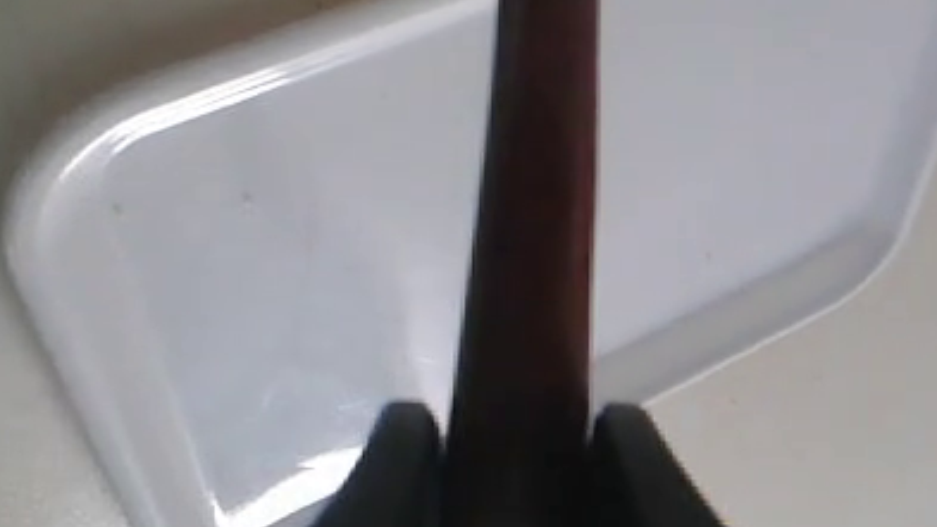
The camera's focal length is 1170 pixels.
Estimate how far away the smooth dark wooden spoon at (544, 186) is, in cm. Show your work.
Physical span ≈ 1.1 cm
Endpoints: (482, 183), (594, 190)
Span in pixels = √((594 − 482)² + (190 − 183)²) = 112 px
Distance = focal length × physical span / span in pixels = 1170 × 1.1 / 112 = 11.5 cm
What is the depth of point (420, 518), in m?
0.094
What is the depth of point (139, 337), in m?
0.251
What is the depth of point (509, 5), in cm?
11.1
